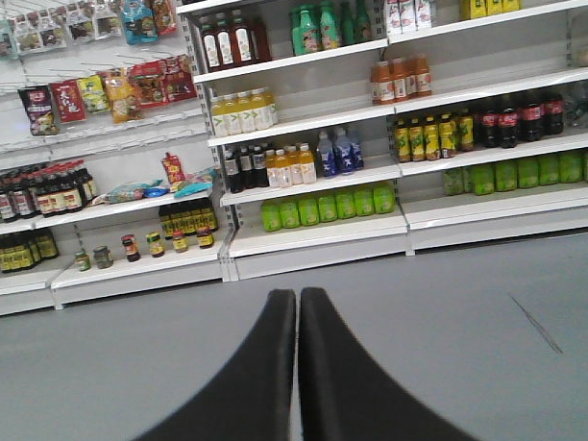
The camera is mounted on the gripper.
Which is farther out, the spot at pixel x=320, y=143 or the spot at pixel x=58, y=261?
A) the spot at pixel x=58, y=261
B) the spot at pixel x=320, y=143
A
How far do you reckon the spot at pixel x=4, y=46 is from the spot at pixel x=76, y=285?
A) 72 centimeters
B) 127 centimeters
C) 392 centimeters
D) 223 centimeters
B
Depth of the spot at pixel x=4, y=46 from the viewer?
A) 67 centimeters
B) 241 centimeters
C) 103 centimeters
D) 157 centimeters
B
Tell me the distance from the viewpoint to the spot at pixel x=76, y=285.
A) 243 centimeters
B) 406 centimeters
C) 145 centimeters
A
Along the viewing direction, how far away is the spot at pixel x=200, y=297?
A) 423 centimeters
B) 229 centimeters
B
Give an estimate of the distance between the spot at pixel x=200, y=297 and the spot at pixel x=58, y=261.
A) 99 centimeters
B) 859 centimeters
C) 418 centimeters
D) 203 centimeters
A
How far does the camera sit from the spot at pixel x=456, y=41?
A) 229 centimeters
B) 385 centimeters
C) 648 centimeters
A
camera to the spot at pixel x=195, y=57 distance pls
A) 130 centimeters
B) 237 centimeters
B
